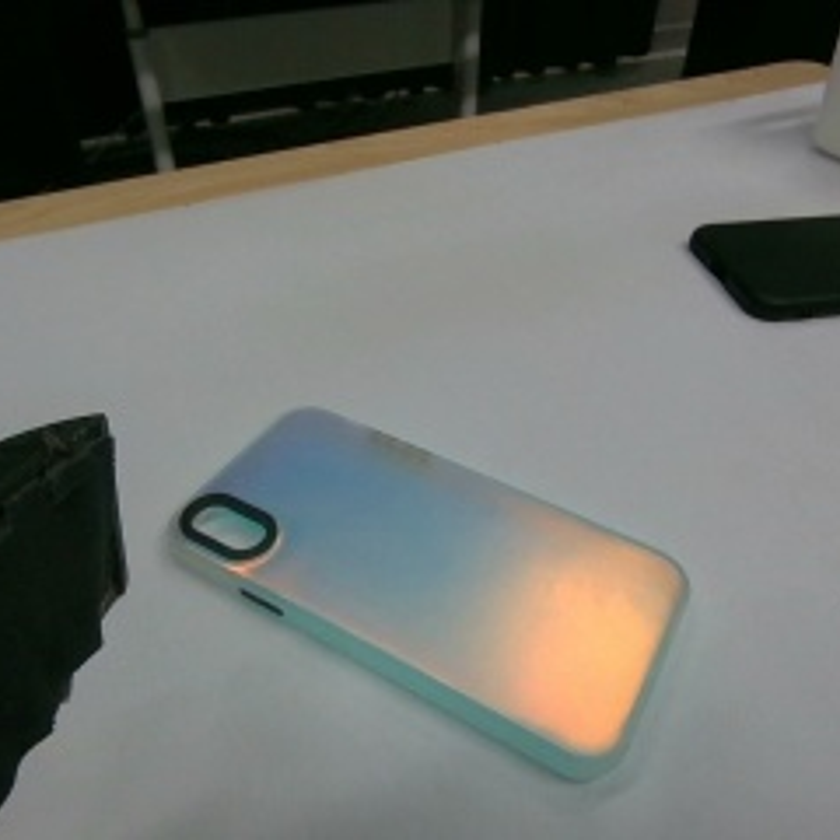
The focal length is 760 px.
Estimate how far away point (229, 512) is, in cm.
23.6
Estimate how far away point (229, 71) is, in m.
1.633
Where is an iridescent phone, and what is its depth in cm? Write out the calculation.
Position in the image: (470, 589)
Opposite edges: (223, 469), (646, 680)
Span in pixels = √((646 - 223)² + (680 - 469)²) = 473 px
Actual span ≈ 14.4 cm
Depth = focal length · actual span / span in pixels = 760 · 14.4 / 473 = 23.1 cm
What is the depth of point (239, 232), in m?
0.391
